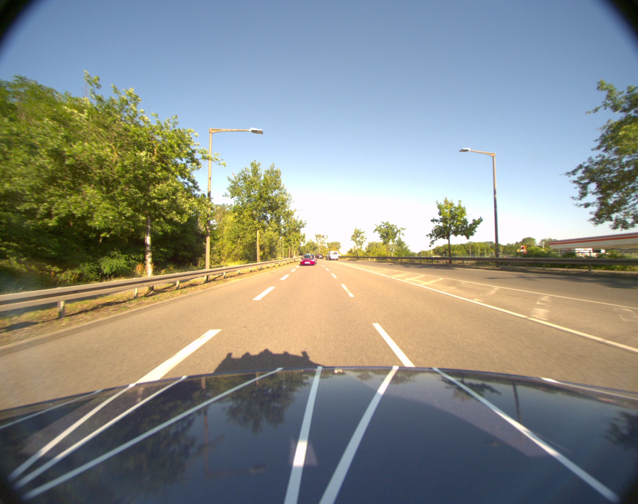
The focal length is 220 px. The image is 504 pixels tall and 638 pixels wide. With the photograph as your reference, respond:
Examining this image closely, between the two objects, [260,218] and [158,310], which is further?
[260,218]

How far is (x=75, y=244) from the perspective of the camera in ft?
38.3

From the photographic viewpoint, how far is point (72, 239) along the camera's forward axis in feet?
38.3

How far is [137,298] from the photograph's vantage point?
783 centimetres

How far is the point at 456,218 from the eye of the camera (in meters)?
20.9

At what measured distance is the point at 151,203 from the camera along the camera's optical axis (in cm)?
841

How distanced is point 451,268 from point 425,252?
13745 millimetres

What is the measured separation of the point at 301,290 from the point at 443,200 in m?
17.8

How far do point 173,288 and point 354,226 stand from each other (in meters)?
38.8

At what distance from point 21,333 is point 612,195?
2171 centimetres

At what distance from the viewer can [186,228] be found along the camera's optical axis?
21.5 metres

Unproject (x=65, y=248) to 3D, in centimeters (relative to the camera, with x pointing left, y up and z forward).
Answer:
(1263, 32, 1113)

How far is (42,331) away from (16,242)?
28.8ft

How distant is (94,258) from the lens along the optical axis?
1273 cm

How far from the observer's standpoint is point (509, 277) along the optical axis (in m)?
12.2

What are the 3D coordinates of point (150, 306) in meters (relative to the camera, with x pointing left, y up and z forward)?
(5.37, -1.64, 7.07)

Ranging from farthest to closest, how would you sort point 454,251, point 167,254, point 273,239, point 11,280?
point 273,239 > point 454,251 > point 167,254 > point 11,280

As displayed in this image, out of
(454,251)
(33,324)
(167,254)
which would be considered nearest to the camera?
(33,324)

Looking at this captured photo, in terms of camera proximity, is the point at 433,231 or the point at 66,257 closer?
the point at 66,257

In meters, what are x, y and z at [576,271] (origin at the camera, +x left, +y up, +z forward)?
(-14.33, -0.95, 12.55)

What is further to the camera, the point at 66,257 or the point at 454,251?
the point at 454,251

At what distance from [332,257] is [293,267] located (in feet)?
69.1

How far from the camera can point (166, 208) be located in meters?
8.48
